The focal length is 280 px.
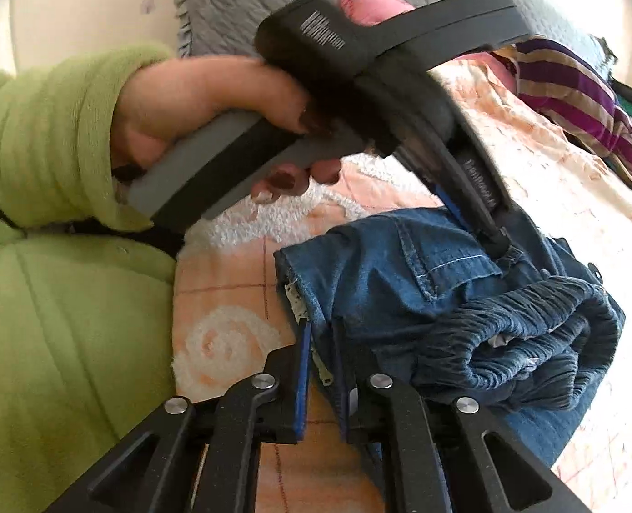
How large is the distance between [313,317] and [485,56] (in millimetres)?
822

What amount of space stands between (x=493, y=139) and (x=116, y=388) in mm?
560

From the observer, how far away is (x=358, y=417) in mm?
68

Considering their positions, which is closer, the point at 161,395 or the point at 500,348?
the point at 500,348

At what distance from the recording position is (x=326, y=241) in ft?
0.528

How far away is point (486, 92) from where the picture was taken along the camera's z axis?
1.478ft

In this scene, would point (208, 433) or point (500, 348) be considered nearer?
point (208, 433)

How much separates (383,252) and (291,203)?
3.92 inches

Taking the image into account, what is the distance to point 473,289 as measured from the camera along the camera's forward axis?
14.8 cm

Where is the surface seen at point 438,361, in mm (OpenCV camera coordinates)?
(55, 47, 111)

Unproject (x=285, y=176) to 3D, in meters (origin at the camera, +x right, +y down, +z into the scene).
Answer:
(-0.015, -0.038, 0.129)

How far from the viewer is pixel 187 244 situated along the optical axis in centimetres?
21.4

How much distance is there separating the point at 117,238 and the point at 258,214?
12.7 centimetres

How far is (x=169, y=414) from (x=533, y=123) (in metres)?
0.673

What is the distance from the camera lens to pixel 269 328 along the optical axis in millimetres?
153

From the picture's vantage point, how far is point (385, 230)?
0.540 feet

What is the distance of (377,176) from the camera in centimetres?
26.3

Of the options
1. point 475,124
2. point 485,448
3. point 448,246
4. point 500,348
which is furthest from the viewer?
point 475,124

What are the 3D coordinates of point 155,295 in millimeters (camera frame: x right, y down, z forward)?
(-121, 29, 184)

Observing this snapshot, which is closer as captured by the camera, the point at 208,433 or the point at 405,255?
the point at 208,433

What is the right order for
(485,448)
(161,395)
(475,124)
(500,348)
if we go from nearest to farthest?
(485,448), (500,348), (161,395), (475,124)

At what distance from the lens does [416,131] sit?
0.079 meters

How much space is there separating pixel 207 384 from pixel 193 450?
81 millimetres
